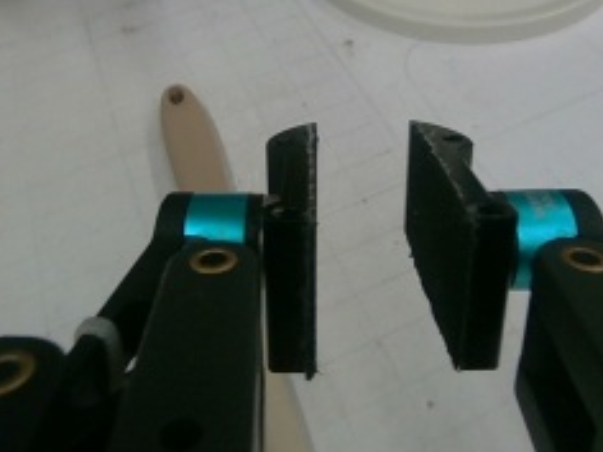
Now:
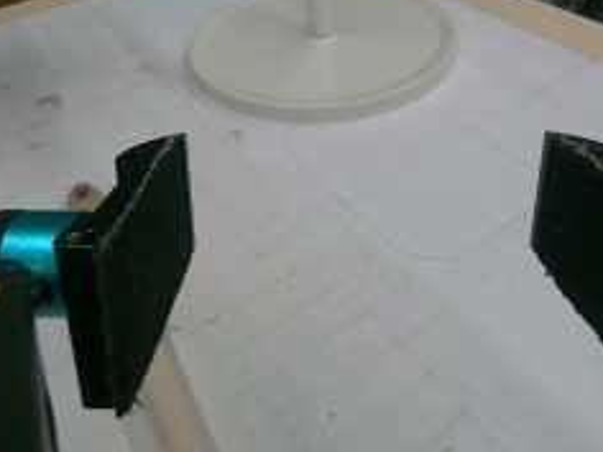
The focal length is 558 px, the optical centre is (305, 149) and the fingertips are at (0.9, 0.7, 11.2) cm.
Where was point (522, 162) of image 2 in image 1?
out of view
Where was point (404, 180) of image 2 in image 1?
[543, 130]
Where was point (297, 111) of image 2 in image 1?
[422, 25]
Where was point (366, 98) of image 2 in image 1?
[508, 19]
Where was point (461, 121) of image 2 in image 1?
out of view
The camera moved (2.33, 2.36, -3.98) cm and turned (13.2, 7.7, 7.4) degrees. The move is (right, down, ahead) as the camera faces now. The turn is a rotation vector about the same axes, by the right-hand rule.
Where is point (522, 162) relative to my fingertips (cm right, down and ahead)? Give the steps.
Match in image 1: out of view, so can't triangulate
Depth by eye ≈ 31.7 cm
Right of the camera = (x − centre x) × depth / focal length = (522 − 305) × 31.7 / 558 = 12.3 cm
Down from the camera = (y − centre y) × depth / focal length = (162 − 149) × 31.7 / 558 = 0.7 cm
From the fingertips = (right, down, depth) − fingertips = (12.3, 0.7, 31.7) − (0.9, 0.7, 11.2) = (11.4, 0.0, 20.5) cm
Would the fingertips close on that exact spot? no
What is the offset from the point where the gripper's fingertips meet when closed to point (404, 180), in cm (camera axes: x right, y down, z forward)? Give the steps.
Match in image 1: (543, 130)
Lens distortion: small
With the camera's turn undone = (543, 130) rotated by (-13.2, -7.7, -7.4) degrees = (465, 233)
Disparity in x = 465 − 404 = 61 px
Pixels from centre = 465 − 305 = 160 px
Depth = (focal length × move right − pixels from centre × move ahead) / disparity = (558 × 2.33 − 160 × (-3.98)) / 61 = (1300.14 − (-636.8)) / 61 = 1936.94 / 61 = 31.8 cm
Right of the camera = (x − centre x) × depth / focal length = (404 − 305) × 31.8 / 558 = 5.6 cm
Down from the camera = (y − centre y) × depth / focal length = (180 − 149) × 31.8 / 558 = 1.8 cm
From the fingertips = (right, down, depth) − fingertips = (5.6, 1.8, 31.8) − (0.9, 0.7, 11.2) = (4.7, 1.1, 20.6) cm
Would the fingertips close on that exact spot? no
